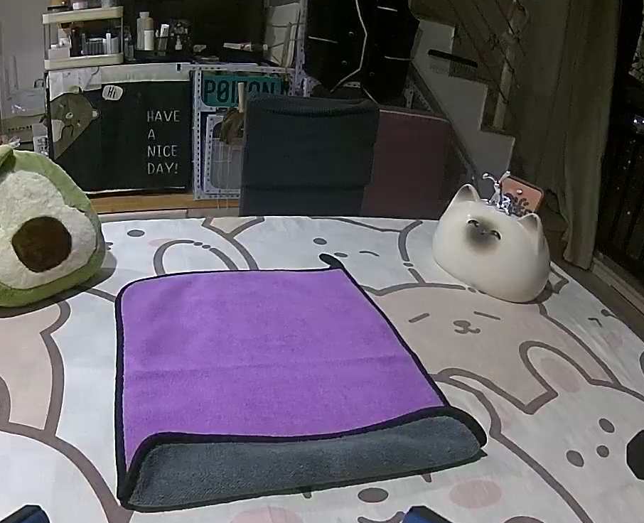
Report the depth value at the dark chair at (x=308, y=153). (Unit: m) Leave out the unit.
1.443
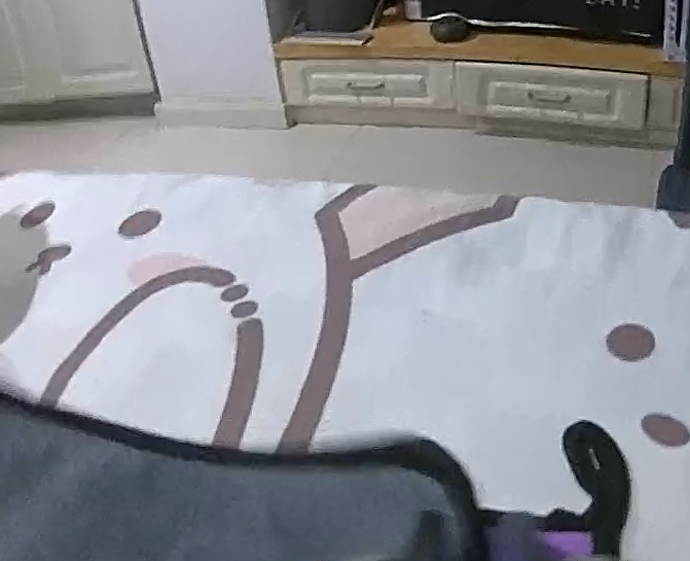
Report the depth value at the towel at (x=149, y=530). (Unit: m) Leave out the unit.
0.241
